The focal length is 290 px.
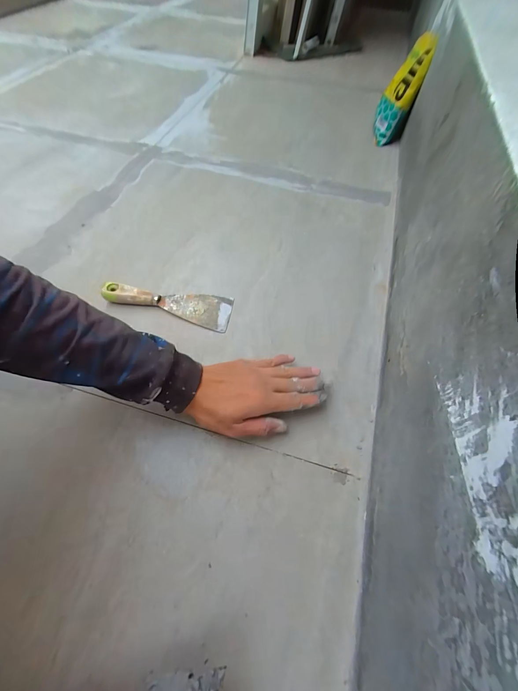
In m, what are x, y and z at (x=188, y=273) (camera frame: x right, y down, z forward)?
(-0.129, -0.131, 0.523)

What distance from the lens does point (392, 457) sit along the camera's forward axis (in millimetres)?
287

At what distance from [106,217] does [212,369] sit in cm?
44.4

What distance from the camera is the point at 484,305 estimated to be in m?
0.206

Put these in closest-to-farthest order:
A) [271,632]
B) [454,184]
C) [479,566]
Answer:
[479,566], [271,632], [454,184]

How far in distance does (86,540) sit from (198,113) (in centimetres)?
104.4

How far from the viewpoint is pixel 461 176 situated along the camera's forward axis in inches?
12.31

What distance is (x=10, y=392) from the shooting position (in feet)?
1.247

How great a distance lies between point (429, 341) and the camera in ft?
0.903

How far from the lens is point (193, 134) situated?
0.772 metres

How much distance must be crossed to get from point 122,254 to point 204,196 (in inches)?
9.11

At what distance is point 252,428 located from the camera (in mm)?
330

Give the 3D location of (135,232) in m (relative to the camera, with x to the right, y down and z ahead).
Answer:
(-0.243, -0.224, 0.566)

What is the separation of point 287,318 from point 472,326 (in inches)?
10.95

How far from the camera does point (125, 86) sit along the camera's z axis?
861 millimetres

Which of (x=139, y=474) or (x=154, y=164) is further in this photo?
(x=154, y=164)

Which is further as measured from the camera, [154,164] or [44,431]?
[154,164]

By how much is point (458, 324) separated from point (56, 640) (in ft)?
1.491

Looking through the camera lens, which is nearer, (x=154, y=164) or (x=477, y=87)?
(x=477, y=87)

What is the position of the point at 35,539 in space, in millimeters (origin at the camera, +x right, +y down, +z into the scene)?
(-236, 205, 303)

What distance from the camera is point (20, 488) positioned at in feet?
1.065

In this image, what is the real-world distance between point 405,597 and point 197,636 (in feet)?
0.635

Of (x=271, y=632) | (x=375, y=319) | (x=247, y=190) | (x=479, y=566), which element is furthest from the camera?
(x=247, y=190)
